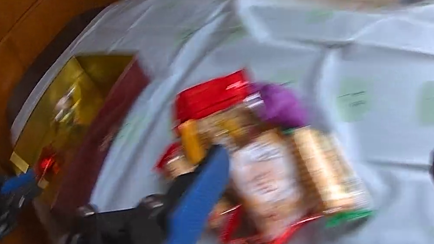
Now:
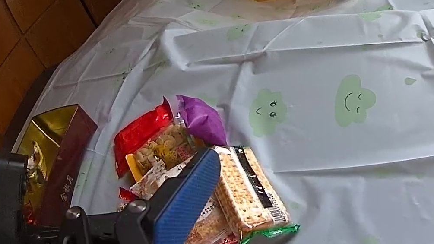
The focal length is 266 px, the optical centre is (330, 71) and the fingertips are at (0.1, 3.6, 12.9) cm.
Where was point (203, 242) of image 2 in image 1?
[278, 220]
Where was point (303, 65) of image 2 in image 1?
[388, 62]
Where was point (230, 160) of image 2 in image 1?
[312, 143]
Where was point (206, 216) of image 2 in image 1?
[286, 196]
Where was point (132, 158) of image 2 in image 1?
[192, 125]
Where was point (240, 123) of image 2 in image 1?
[324, 106]
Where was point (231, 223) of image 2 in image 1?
[312, 203]
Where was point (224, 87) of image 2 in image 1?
[307, 67]
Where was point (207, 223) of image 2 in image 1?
[286, 203]
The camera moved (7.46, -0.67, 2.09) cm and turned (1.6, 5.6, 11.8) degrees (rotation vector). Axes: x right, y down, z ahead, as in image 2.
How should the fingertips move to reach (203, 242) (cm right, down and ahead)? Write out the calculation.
Match in image 1: (278, 220)
Lens distortion: too large to triangulate
Estimated depth ≈ 16.7 cm
Right of the camera ≈ -10.5 cm
Down from the camera ≈ 14.1 cm
Offset = (right, down, depth) − fingertips = (-10.5, 14.1, 16.7) − (0.1, 3.6, 12.9) = (-10.6, 10.5, 3.8) cm
Between the fingers? no
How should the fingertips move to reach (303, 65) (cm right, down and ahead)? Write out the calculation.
Match in image 1: (388, 62)
Lens distortion: small
Corrected for the turn = (388, 62) rotated by (-1.6, -5.6, -11.8) degrees = (359, 61)
Disparity in x = 359 − 303 = 56 px
Pixels from centre = 359 − 330 = 29 px
Depth = (focal length × move right − pixels from centre × move ahead) ÷ disparity = (266 × 7.46 − 29 × 2.09) ÷ 56 = (1984.36 − 60.61) ÷ 56 = 1923.75 ÷ 56 = 34.4 cm
Right of the camera = (x − centre x) × depth ÷ focal length = (303 − 330) × 34.4 ÷ 266 = -3.5 cm
Down from the camera = (y − centre y) × depth ÷ focal length = (65 − 71) × 34.4 ÷ 266 = -0.8 cm
Offset = (right, down, depth) − fingertips = (-3.5, -0.8, 34.4) − (0.1, 3.6, 12.9) = (-3.6, -4.4, 21.5) cm
Between the fingers? no
